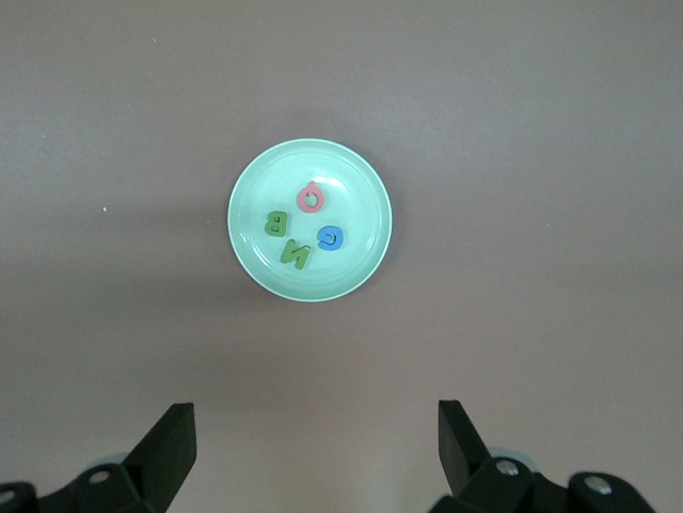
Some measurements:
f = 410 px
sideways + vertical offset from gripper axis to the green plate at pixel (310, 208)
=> left: 2.8 centimetres, up: 8.0 centimetres
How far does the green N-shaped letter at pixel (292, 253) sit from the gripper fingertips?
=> about 37.1 centimetres
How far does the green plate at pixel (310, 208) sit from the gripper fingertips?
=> about 37.1 centimetres
